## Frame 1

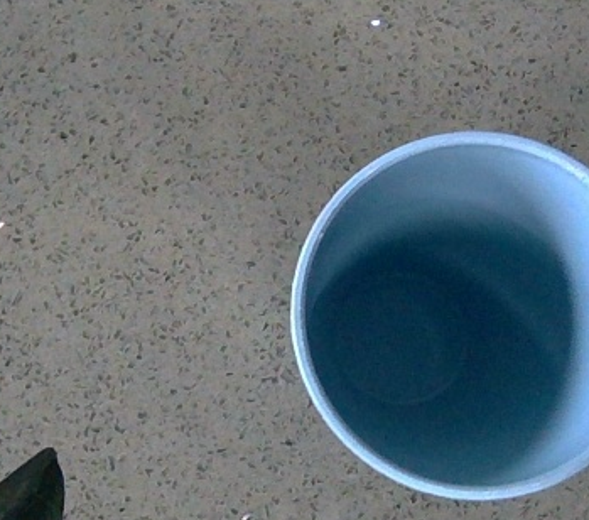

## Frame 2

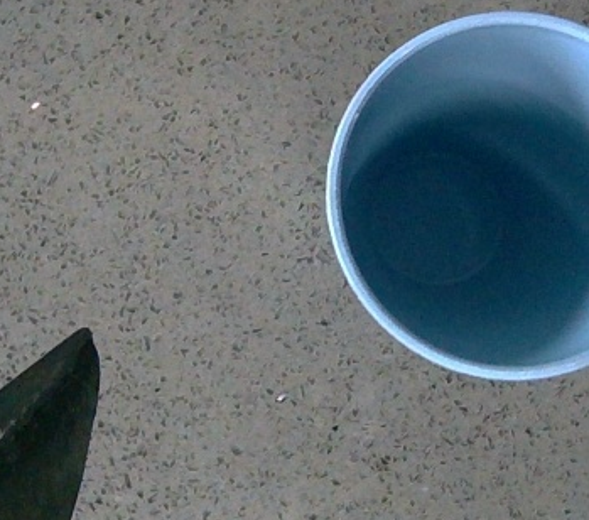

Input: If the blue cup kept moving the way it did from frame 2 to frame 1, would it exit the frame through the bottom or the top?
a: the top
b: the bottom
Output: b
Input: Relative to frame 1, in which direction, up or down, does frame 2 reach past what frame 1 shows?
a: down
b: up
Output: a
